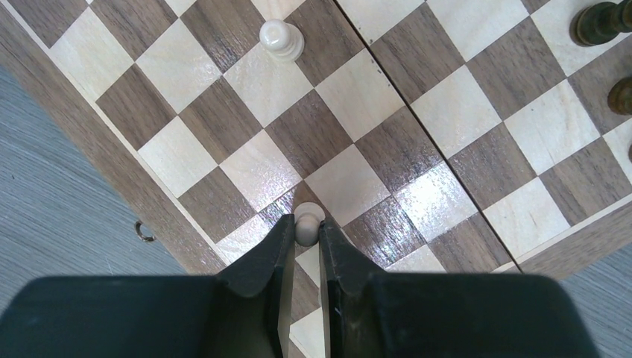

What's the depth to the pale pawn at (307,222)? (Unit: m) I'd estimate 0.143 metres.
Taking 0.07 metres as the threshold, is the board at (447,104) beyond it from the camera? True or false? true
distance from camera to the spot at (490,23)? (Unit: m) 0.132 metres from the camera.
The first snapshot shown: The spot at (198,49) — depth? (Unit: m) Depth: 0.146 metres.
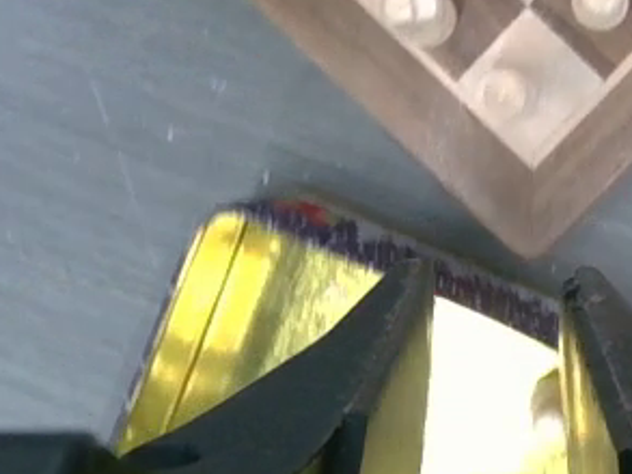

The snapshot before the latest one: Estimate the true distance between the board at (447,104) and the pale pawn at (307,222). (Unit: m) It comes to 0.080 metres.
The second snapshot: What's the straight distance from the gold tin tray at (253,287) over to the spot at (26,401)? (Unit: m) Best guess: 0.092 metres.
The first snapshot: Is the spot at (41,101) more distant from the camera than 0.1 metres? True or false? true
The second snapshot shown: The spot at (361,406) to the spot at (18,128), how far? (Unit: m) 0.270 metres or so.
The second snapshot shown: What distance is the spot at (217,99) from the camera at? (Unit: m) It's about 0.313 metres away.
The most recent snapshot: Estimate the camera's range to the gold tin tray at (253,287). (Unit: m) Around 0.314 metres.
